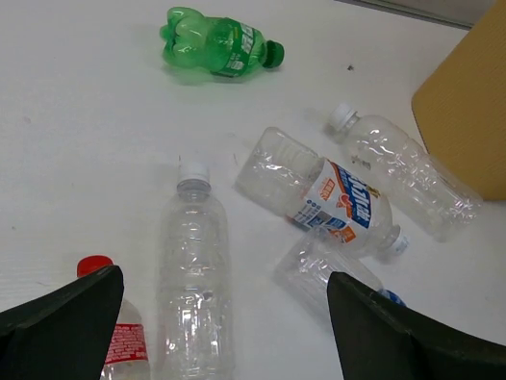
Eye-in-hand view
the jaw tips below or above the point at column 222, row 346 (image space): Above.
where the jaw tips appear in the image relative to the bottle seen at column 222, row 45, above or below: Below.
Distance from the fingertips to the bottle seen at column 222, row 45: 35.3 cm.
